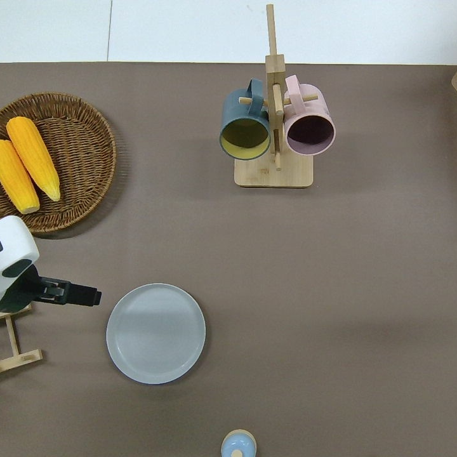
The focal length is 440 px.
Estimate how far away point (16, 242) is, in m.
0.508
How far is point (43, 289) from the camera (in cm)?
58.8
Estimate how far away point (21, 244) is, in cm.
50.8
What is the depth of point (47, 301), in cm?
61.0
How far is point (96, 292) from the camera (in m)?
0.677
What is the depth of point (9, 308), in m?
0.555
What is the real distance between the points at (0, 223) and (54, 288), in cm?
11.5
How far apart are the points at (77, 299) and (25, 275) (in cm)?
7.4
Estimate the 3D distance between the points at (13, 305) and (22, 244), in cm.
10.0
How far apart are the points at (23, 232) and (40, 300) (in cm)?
13.2
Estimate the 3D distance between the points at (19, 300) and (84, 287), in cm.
8.0
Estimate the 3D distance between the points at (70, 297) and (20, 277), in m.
0.067
